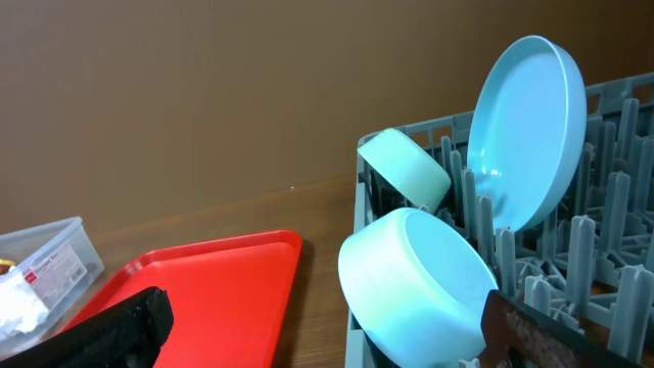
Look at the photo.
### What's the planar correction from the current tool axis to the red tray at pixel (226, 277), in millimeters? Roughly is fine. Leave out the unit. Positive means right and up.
(-130, -222)

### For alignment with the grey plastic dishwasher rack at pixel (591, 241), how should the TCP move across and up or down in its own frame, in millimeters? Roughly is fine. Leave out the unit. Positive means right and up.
(186, -61)

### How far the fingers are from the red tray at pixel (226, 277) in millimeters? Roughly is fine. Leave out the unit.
374

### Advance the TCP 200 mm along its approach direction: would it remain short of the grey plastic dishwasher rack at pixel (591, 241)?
no

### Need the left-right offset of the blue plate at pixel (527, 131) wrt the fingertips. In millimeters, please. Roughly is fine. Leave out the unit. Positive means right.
199

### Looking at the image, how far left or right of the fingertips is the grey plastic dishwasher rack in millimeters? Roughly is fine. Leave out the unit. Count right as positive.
186

